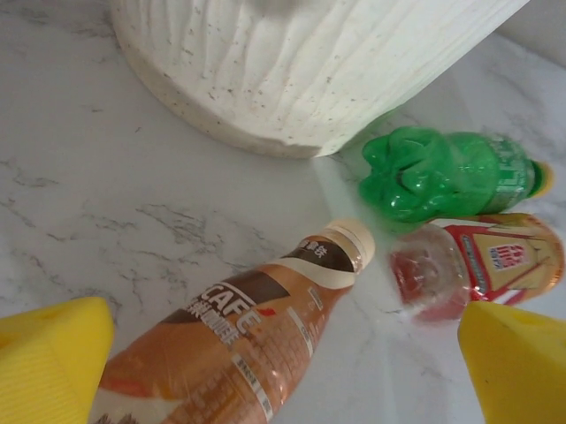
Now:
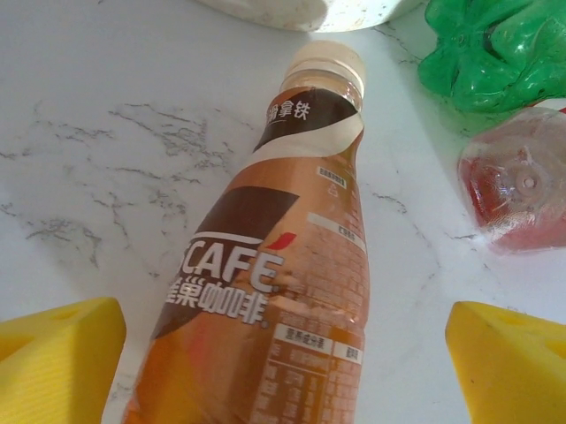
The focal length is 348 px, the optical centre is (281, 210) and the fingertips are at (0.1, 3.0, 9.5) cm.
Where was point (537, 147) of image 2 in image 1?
[433, 250]
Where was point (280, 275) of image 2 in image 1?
[254, 328]
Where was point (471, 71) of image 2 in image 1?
[391, 194]
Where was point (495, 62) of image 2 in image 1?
[405, 191]
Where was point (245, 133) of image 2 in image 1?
[233, 229]
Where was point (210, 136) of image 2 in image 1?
[208, 230]
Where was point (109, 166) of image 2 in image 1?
[132, 249]
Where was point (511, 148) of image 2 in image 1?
[419, 249]
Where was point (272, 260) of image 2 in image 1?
[255, 318]
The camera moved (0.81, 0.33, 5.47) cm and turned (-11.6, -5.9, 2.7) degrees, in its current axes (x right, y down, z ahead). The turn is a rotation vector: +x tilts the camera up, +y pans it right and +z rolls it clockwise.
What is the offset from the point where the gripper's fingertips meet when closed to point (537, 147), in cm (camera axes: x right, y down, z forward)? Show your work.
In image 1: (433, 250)
Lens distortion: small
With the camera's turn undone = (433, 250) rotated by (11.6, 5.9, -2.7) degrees = (478, 171)
Shift in x = 478 - 537 = -59 px
Pixels from centre = 478 - 281 = 197 px
Depth = (focal length * move right - pixels from centre * move ahead) / shift = (348 * 0.81 - 197 * 5.47) / (-59) = (281.88 - 1077.59) / (-59) = -795.71 / (-59) = 13.5 cm
Right of the camera ~ 10.1 cm
Down from the camera ~ -2.5 cm
From the fingertips = (right, down, depth) - fingertips = (10.1, -2.5, 13.5) - (0.1, 3.0, 9.5) = (10.0, -5.5, 4.0) cm
Is that point where the fingertips would close? no
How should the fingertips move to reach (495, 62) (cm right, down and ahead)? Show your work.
In image 1: (405, 191)
Lens distortion: small
With the camera's turn undone = (405, 191) rotated by (11.6, 5.9, -2.7) degrees = (450, 109)
Shift in y = 109 - 62 = 47 px
Pixels from centre = 109 - 210 = -101 px
Depth = (focal length * move down - pixels from centre * move ahead) / shift = (348 * 0.33 - (-101) * 5.47) / 47 = (114.84 - (-552.47)) / 47 = 667.31 / 47 = 14.2 cm
Right of the camera ~ 8.9 cm
Down from the camera ~ -6.2 cm
From the fingertips = (right, down, depth) - fingertips = (8.9, -6.2, 14.2) - (0.1, 3.0, 9.5) = (8.8, -9.2, 4.7) cm
Is that point where the fingertips would close? no
